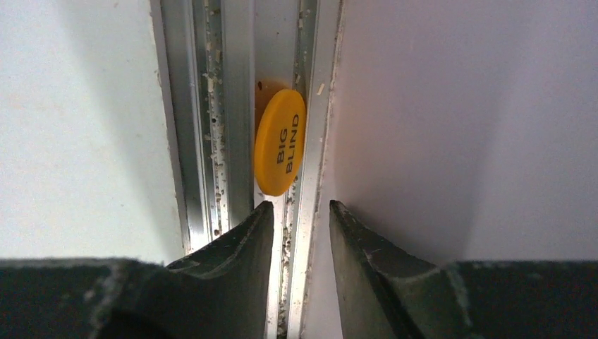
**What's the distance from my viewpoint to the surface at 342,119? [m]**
0.151 m.

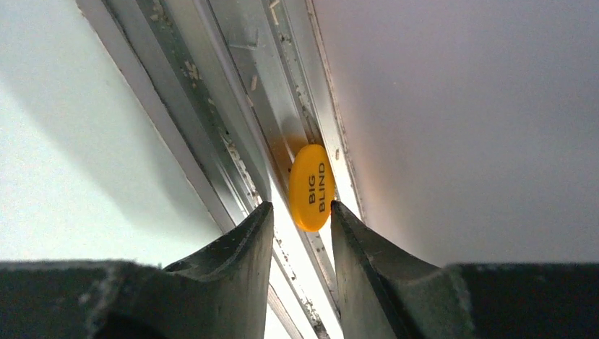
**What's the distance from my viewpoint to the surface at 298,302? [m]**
0.200 m.

